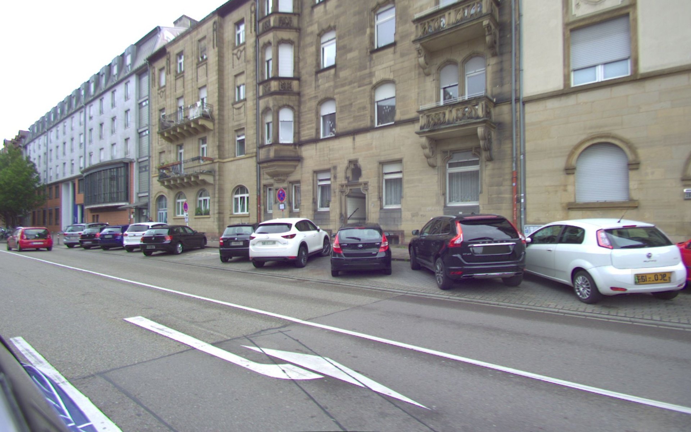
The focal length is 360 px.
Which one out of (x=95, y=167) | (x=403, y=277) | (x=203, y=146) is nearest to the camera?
(x=403, y=277)

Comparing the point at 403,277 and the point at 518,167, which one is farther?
the point at 518,167

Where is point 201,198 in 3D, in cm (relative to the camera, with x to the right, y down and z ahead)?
(-1038, -117, 2691)

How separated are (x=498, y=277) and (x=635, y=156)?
7.18 meters

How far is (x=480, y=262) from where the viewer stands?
754cm

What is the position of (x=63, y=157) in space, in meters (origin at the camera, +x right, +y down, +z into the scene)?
(-38.46, -7.79, 49.97)

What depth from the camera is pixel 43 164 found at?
2239 inches

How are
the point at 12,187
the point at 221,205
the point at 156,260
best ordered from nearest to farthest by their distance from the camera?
the point at 156,260 < the point at 221,205 < the point at 12,187

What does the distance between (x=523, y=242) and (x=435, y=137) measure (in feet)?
24.9

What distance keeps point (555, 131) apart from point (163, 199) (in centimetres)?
2930

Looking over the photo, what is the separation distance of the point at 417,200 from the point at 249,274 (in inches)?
300

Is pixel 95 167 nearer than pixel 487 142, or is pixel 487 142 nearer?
pixel 487 142

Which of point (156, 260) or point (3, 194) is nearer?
point (156, 260)

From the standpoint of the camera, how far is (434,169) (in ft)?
48.7

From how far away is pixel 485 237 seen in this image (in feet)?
24.7

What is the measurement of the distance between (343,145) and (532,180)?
344 inches

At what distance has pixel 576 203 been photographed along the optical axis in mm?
11633

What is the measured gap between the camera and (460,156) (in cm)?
1443

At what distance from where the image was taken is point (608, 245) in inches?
251

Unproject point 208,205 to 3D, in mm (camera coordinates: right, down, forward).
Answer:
(-9439, -647, 25669)

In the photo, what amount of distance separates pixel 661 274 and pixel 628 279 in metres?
0.57

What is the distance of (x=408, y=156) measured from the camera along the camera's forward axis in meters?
15.6

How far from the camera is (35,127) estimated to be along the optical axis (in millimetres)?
61274
